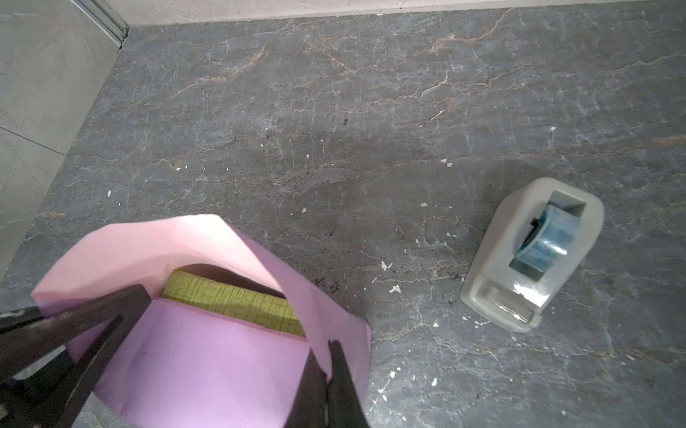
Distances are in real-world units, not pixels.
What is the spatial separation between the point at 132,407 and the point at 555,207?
0.312 m

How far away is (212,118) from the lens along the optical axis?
373 mm

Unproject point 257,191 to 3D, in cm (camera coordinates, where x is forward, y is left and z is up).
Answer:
(31.6, 9.3, 2.8)

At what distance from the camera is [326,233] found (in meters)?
0.279

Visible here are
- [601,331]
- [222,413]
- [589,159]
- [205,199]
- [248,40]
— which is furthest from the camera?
[248,40]

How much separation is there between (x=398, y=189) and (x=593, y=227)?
0.510 feet

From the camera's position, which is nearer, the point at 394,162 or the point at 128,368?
the point at 128,368

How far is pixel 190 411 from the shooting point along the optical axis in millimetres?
123

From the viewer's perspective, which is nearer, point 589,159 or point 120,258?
point 120,258

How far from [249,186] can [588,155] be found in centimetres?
37.2

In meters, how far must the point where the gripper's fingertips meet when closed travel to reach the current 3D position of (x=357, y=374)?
0.110

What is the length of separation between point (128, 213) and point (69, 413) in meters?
0.312

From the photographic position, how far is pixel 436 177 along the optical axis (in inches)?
10.49

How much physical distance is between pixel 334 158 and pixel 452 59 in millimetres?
188

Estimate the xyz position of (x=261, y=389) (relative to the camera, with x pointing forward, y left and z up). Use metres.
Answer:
(0.119, 0.033, -0.082)

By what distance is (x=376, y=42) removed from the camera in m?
0.337

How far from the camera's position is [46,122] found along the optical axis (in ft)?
1.527

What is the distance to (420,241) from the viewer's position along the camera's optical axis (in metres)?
0.252

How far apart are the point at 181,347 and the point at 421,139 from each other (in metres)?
0.286

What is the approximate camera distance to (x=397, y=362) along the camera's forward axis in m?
0.228

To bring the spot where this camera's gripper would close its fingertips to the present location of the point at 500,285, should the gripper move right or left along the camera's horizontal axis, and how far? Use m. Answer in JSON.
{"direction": "right", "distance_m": 0.145}

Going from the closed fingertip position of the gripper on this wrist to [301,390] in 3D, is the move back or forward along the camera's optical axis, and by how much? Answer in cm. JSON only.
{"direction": "back", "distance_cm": 2.7}

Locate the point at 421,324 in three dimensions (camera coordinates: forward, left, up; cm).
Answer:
(23.2, -9.0, -10.0)

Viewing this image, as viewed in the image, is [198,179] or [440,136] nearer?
[440,136]

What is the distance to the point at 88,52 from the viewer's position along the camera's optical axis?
50.5cm

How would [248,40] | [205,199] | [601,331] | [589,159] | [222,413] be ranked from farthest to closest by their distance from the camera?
1. [248,40]
2. [205,199]
3. [589,159]
4. [601,331]
5. [222,413]

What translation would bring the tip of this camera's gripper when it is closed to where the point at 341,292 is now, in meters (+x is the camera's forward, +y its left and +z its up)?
(0.162, -0.014, -0.028)
